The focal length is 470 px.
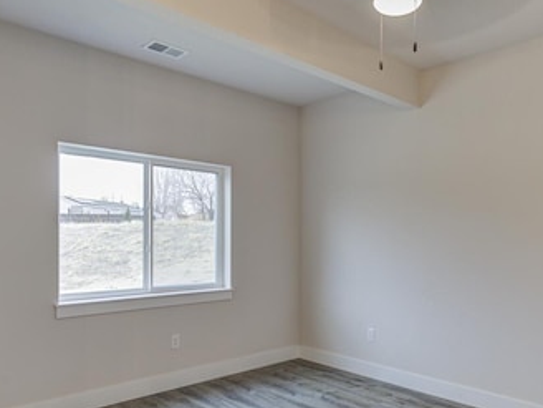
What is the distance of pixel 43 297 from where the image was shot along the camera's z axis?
11.4 ft

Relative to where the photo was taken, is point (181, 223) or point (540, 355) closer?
point (540, 355)

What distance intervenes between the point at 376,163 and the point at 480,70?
1180 mm

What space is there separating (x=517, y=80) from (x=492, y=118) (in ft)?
1.01

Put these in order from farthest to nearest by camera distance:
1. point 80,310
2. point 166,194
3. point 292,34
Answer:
point 166,194, point 80,310, point 292,34

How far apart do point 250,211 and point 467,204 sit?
6.90 feet

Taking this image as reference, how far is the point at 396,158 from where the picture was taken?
4.17 meters

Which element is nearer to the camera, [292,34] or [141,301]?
[292,34]

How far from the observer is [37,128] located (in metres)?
3.55

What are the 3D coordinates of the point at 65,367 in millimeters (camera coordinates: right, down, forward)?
(-1509, 1222, 3531)

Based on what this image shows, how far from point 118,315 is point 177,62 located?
2.10 metres

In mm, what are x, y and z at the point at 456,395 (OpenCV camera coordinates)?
(1499, 1553, 3541)

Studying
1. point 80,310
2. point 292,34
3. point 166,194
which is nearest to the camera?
point 292,34

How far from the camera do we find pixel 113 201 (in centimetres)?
399

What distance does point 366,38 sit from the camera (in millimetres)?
3478

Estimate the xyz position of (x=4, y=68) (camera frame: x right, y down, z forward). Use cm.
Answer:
(-177, -88, 344)

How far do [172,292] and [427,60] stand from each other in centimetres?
292

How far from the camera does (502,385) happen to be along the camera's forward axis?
3.29 meters

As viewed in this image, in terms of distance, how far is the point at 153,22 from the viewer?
3.26 metres

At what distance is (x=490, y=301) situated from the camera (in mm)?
3409

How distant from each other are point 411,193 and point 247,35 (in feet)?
6.66

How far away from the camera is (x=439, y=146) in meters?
3.85

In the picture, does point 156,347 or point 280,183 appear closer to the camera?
point 156,347
